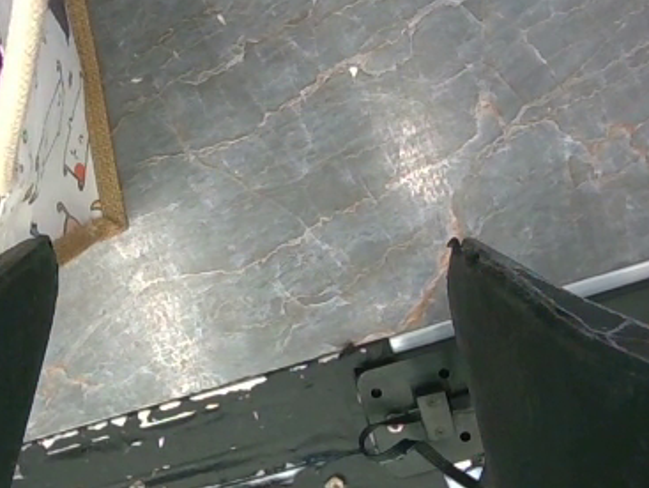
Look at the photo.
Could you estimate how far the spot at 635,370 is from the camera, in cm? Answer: About 8 cm from the camera.
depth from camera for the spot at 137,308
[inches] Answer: I'd estimate 16 in.
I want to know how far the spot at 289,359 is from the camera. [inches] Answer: Looks like 16 in.
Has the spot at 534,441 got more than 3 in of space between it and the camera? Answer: Yes
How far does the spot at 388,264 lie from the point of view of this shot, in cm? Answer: It's about 40 cm away.
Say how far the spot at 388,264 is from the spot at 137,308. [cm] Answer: I get 15 cm.
